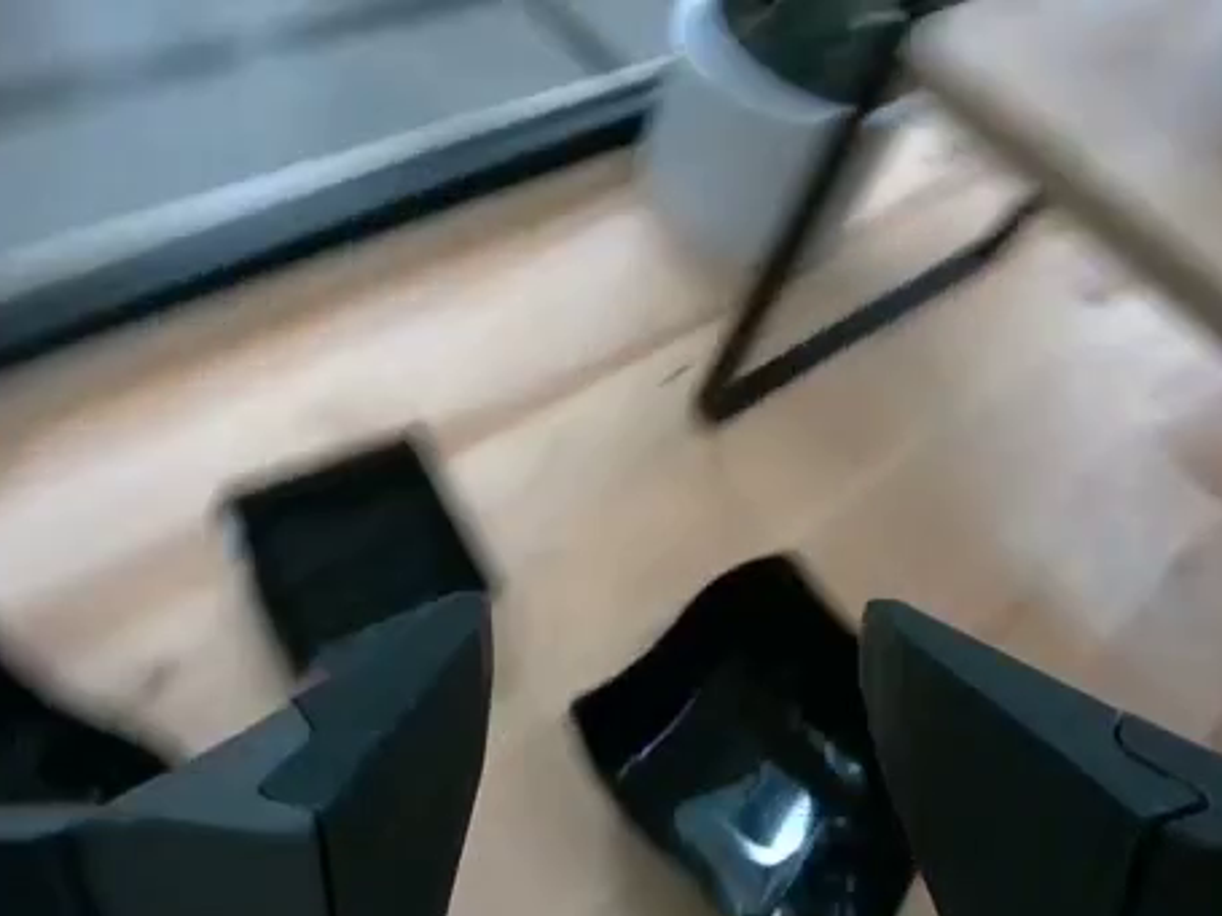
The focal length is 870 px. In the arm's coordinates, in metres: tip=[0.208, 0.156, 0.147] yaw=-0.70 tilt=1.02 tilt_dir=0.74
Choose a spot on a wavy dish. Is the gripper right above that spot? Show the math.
Wavy dish: at (758, 780)
Going straight down, the gripper lands at: (536, 904)
Offset right in the picture ≈ 0.061 m
Offset up in the picture ≈ 0.035 m
Picture right, in the arm's axes = (cos(yaw), sin(yaw)) = (cos(-0.70), sin(-0.70)) = (0.765, -0.644)
Picture up, in the arm's axes = (-sin(yaw), cos(yaw)) = (0.644, 0.765)
Move = offset right × picture right + offset up × picture up = 0.061 × (0.765, -0.644) + 0.035 × (0.644, 0.765) = (0.069, -0.013) m
Goal = tip + move = (0.208, 0.156) + (0.069, -0.013) = (0.277, 0.143) m
Length of the move = √(0.069² + (-0.013)²) = 0.070 m
Lined up (within 0.02 m)? 0.070 ≥ 0.02, so no
